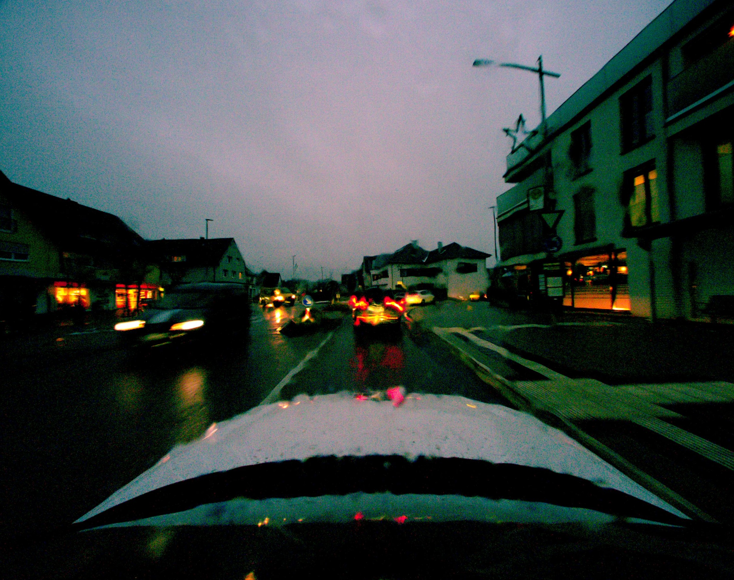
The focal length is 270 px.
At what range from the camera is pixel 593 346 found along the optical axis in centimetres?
584

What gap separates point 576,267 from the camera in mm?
13823

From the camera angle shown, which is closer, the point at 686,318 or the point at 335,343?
the point at 335,343

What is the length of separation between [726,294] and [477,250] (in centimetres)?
4326

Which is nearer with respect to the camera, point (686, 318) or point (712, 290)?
point (712, 290)

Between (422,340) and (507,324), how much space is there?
3.65 m

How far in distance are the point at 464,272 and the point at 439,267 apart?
4.63 metres

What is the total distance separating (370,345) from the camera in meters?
9.47

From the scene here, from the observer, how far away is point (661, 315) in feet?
32.1

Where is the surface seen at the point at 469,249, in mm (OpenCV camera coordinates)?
(17763, -7009, 50344)

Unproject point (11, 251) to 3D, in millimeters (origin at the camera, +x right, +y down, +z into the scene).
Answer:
(-27525, -2807, 20952)

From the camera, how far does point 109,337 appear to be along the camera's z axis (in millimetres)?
8921

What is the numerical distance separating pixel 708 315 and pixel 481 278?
4161cm

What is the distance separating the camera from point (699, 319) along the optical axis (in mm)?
8743

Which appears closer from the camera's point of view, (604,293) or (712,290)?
(712,290)

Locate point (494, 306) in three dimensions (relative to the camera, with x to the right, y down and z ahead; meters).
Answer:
(9.28, 1.33, 20.78)

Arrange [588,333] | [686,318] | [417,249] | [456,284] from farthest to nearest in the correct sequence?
[417,249], [456,284], [686,318], [588,333]

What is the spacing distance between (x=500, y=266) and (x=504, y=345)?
1465cm

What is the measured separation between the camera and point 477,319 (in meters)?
12.3

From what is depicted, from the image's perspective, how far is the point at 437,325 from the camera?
10.3 meters

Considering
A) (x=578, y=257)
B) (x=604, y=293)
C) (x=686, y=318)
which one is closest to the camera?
(x=686, y=318)

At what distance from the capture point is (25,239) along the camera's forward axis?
21.7 m

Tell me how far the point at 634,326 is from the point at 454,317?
665 centimetres
